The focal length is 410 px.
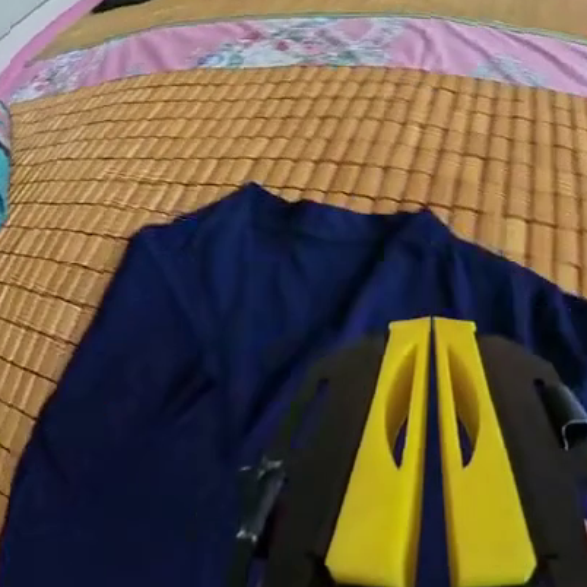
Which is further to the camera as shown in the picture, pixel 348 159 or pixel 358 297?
pixel 348 159

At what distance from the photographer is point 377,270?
311 mm

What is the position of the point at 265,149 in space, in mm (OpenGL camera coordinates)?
(-37, 157, -449)

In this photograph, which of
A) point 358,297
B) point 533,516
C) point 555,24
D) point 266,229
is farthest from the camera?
point 555,24

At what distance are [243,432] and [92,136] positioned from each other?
519 millimetres

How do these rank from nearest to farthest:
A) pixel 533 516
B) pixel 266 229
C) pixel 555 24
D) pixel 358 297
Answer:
1. pixel 533 516
2. pixel 358 297
3. pixel 266 229
4. pixel 555 24

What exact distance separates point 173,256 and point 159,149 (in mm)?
201

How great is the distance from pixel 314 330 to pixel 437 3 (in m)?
0.64

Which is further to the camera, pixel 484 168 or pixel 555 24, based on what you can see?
pixel 555 24

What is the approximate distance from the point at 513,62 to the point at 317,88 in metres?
0.27

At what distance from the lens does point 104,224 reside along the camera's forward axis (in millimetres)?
458

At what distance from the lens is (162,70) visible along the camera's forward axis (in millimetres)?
640

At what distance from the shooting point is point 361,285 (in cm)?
31.3

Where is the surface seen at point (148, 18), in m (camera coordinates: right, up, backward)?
(-0.387, 0.631, -0.852)

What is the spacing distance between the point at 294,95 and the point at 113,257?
287 mm

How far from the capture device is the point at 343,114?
17.72 inches

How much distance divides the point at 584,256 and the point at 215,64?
1.936 feet

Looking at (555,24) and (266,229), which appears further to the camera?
(555,24)

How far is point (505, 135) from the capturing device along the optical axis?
1.238 ft

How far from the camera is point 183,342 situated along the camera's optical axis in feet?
1.11

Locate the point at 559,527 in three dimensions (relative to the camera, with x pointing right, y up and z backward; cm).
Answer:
(4.1, -3.9, -5.0)

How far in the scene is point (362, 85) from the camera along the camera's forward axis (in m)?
0.47

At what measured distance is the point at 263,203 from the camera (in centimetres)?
38.6
